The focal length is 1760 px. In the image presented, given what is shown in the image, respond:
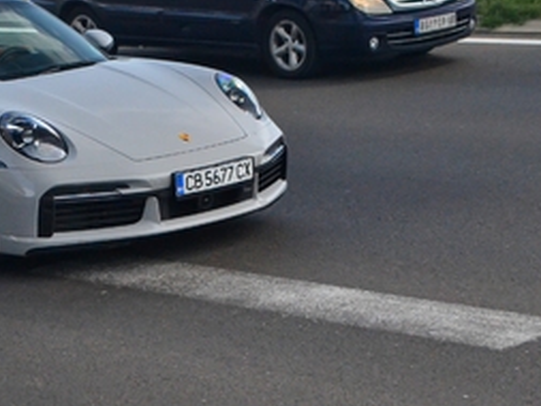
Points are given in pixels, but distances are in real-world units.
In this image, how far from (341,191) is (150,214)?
6.99 feet

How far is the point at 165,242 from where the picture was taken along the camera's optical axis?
926cm

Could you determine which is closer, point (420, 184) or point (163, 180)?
point (163, 180)

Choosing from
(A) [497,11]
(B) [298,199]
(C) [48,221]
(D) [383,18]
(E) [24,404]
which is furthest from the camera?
(A) [497,11]

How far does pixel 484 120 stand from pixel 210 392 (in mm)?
6231

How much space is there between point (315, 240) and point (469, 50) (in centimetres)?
739

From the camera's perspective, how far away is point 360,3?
14.6 m

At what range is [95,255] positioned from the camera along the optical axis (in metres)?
9.11

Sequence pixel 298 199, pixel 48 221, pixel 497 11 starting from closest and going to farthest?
1. pixel 48 221
2. pixel 298 199
3. pixel 497 11

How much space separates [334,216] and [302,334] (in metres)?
2.43

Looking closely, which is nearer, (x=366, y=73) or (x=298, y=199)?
(x=298, y=199)

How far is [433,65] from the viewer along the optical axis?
50.7ft

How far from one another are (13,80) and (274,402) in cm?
347

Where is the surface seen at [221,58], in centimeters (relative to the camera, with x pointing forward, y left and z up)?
(1684, 47, 138)

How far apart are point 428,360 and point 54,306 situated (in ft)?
6.65

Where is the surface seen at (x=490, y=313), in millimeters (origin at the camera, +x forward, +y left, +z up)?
(7489, -927, -465)

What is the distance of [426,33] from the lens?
585 inches

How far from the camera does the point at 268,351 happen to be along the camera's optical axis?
709 centimetres

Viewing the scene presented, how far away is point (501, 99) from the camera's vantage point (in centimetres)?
1329

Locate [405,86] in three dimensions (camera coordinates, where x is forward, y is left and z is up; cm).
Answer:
(1433, -109, 94)

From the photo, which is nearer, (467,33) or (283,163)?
(283,163)

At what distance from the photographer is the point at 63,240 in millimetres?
8388

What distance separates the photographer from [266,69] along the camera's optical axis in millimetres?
15454
